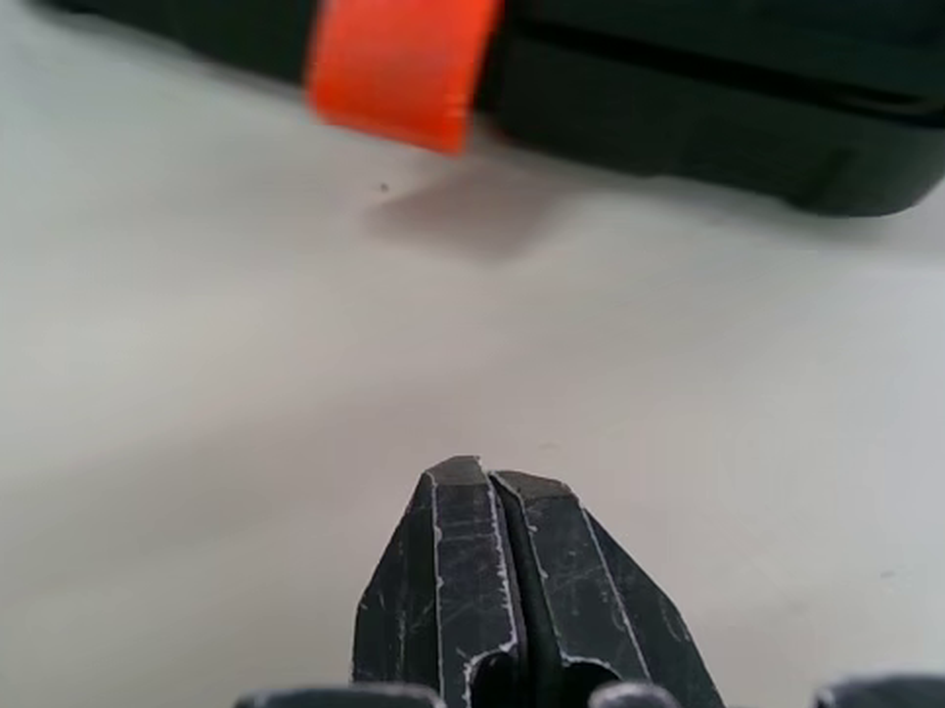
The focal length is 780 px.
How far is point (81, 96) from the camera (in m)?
0.169
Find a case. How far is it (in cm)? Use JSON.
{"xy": [754, 98], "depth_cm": 14.9}
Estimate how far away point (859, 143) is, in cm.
15.4
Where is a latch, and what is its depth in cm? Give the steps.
Pixel: (398, 57)
Edges: (311, 35), (475, 78)
Span in the image = sqrt((475 - 311)^2 + (78 - 35)^2) = 170 px
Physical span: about 3.0 cm
Depth = focal length * physical span / span in the image = 780 * 3.0 / 170 = 13.8 cm
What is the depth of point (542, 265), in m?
0.157
